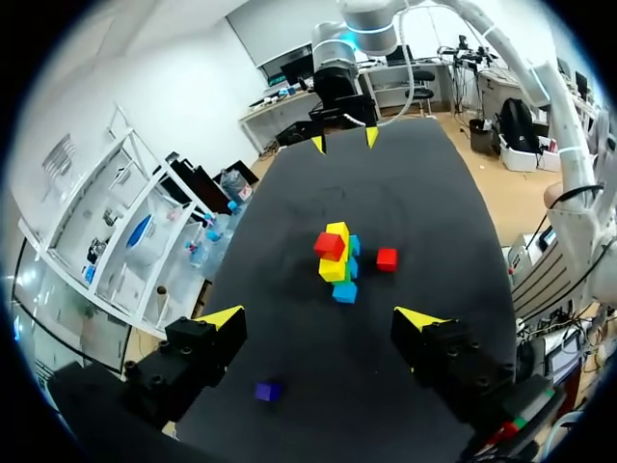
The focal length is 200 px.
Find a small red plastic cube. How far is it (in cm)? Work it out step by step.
Location: (329, 248)
Edges: (316, 242), (344, 250)
Apparent size = √((344 − 316)² + (250 − 242)²) = 29 px
True size ≈ 4.1 cm
Distance from the camera = focal length × true size / apparent size = 200 × 4.1 / 29 = 28.3 cm
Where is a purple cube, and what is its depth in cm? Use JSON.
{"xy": [266, 391], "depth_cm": 25.5}
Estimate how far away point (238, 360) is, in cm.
33.7
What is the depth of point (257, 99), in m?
2.737
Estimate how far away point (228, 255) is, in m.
0.549
